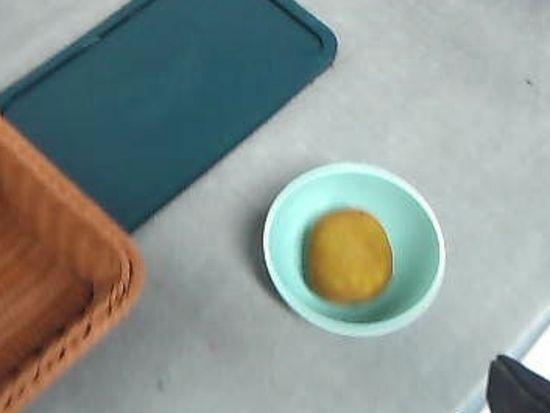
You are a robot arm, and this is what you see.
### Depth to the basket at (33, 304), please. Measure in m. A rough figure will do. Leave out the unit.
0.48

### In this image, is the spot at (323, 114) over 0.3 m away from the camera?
yep

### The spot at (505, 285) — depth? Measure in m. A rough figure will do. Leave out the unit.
0.53

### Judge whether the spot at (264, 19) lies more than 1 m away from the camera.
nope

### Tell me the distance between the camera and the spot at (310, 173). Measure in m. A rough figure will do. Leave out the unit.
0.50

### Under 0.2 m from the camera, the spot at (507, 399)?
yep

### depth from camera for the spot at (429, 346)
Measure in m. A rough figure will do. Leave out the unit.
0.51

